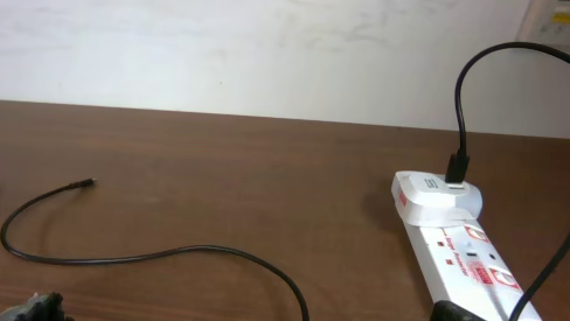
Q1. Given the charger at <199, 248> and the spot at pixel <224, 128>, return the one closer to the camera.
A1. charger at <199, 248>

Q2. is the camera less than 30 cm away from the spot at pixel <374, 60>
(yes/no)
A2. no

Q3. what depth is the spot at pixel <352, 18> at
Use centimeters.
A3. 55.3

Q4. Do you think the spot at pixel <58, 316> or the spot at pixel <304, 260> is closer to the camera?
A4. spot at pixel <58, 316>

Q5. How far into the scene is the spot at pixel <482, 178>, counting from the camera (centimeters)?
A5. 50.9

